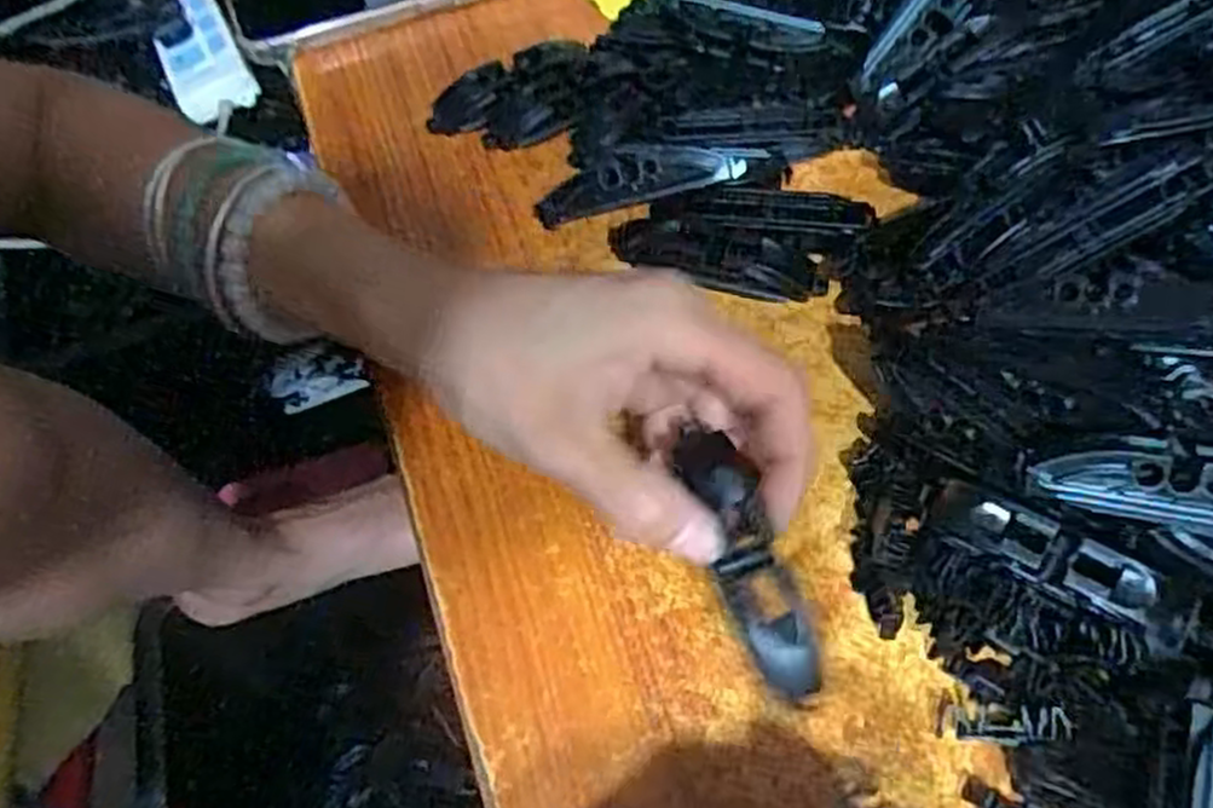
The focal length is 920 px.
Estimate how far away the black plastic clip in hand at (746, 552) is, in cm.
24.7
